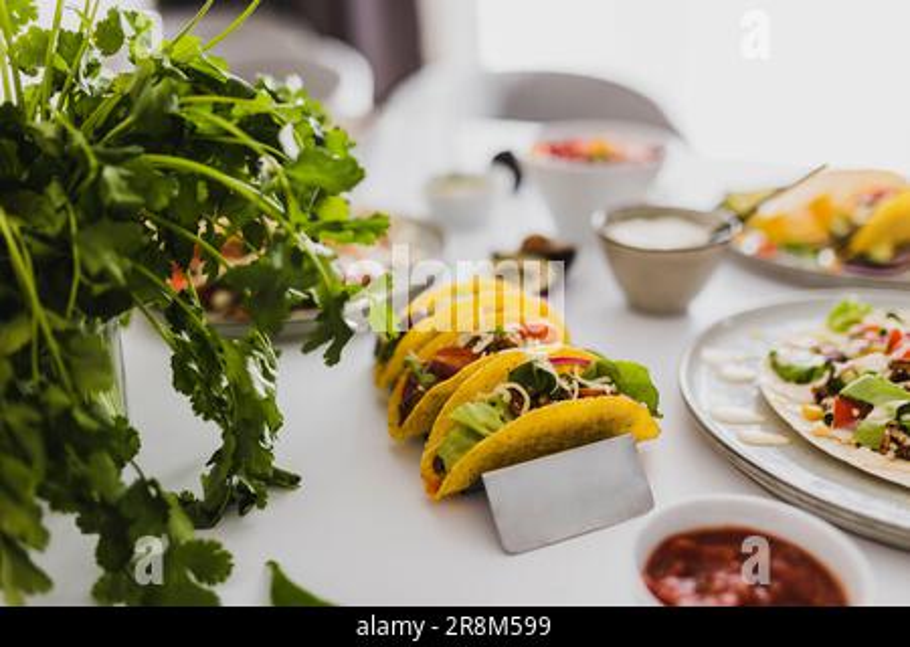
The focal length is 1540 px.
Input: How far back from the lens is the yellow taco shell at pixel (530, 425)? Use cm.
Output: about 84.0 centimeters
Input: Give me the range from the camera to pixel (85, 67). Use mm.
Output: about 840 millimeters
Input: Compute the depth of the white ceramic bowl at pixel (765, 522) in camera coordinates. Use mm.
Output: about 781 millimeters
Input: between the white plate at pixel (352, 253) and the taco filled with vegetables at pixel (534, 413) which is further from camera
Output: the white plate
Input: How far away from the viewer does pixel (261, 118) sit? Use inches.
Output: about 33.0 inches
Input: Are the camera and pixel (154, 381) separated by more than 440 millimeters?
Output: yes
